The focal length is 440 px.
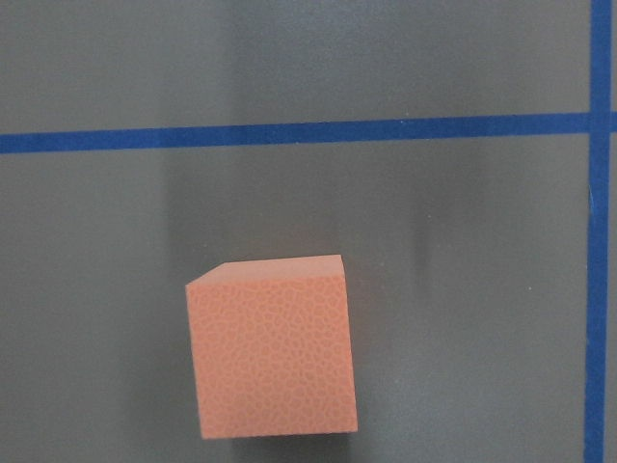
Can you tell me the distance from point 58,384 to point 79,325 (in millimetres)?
35

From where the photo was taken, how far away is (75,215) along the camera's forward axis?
0.23 metres

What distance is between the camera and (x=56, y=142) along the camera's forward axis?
0.754 feet

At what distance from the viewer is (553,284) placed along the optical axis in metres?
0.22

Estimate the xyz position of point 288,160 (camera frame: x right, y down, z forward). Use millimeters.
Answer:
(-10, -35, 225)

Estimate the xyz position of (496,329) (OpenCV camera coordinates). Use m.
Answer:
(0.096, 0.051, 0.227)

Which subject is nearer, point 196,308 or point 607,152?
point 196,308

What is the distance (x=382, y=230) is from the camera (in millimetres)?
226

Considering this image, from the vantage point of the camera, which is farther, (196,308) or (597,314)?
(597,314)

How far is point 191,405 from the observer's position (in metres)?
0.24

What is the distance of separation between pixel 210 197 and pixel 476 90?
143 mm

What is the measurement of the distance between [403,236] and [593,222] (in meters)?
0.09

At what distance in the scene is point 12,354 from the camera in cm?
24.0

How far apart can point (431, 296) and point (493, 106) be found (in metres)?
0.10

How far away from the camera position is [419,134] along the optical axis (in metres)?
0.22

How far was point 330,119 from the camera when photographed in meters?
0.22

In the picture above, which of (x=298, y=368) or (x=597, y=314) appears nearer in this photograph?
(x=298, y=368)

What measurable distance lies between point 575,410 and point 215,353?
0.19 meters

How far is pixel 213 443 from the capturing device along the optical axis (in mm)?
239

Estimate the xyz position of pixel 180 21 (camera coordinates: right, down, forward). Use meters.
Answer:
(-0.064, -0.104, 0.222)

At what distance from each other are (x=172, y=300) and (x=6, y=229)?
3.78 inches
